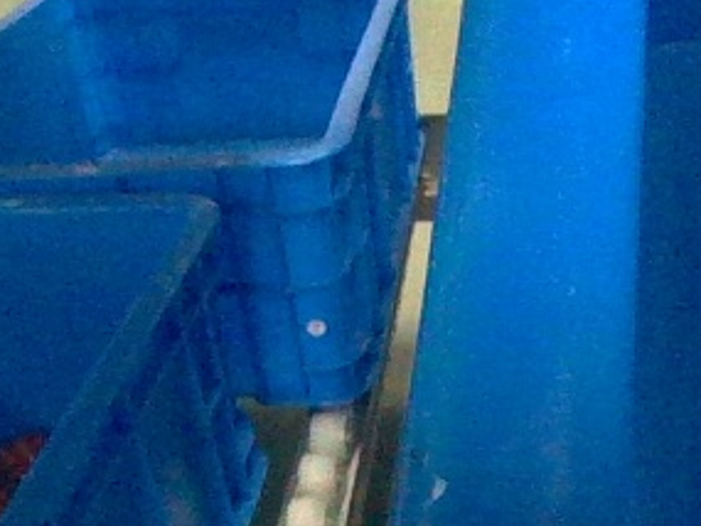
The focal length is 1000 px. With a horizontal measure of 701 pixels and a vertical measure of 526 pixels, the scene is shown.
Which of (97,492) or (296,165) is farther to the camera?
(296,165)

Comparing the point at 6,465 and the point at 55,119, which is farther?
the point at 55,119

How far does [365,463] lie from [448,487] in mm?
509

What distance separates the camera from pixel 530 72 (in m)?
0.097

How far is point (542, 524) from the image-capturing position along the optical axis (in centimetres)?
7.4

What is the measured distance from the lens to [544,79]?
9.6cm

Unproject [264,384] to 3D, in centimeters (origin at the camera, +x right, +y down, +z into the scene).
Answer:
(-5.0, 7.3, 58.9)

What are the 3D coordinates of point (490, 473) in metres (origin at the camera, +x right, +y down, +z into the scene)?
(0.011, 0.017, 0.077)

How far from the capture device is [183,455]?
0.439m

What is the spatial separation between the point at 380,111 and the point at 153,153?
35.3 centimetres

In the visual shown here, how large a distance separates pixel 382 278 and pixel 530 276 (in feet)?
1.927

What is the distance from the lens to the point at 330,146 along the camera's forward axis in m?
0.526

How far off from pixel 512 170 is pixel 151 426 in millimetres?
334

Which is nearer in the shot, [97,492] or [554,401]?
[554,401]

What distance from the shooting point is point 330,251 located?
1.791 feet

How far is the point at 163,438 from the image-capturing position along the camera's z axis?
415 millimetres

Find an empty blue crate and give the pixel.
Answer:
(183, 153)

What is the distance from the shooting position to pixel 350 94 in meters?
0.591
